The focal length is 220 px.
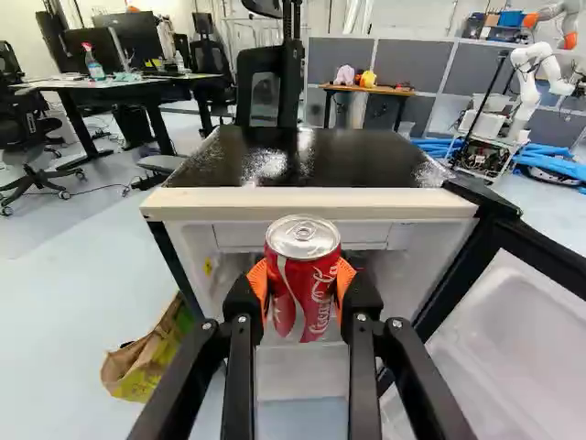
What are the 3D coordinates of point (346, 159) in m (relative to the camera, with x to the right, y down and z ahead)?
(0.081, -0.129, 0.405)

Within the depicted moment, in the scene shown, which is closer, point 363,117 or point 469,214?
point 469,214

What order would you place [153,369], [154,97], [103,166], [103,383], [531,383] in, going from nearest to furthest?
1. [531,383]
2. [103,383]
3. [153,369]
4. [154,97]
5. [103,166]

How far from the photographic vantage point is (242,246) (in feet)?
1.380

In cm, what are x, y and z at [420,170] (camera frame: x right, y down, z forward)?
(20.2, -9.9, 37.4)

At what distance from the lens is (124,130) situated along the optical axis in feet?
8.920

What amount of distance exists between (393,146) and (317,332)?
432 mm

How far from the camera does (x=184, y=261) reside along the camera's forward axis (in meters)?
0.318

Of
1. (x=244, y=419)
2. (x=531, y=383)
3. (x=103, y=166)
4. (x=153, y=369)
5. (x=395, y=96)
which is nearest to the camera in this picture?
(x=244, y=419)

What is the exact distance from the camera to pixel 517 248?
0.841 feet

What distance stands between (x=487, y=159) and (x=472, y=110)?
0.515m

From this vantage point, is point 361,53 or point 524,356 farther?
point 361,53

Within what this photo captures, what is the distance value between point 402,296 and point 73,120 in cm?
319.1

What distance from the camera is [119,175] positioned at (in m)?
2.121

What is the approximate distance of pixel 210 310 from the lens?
40.1cm

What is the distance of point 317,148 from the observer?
0.448 m

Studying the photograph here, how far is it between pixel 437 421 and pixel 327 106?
3106 millimetres

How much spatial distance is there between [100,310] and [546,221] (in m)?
3.077

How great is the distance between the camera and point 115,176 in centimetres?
210.4

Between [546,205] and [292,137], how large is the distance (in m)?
2.689

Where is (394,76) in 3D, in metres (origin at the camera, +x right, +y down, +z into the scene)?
(1.098, -1.826, 2.602)

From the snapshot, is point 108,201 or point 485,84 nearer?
point 108,201

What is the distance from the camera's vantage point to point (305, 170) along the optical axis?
0.359 m
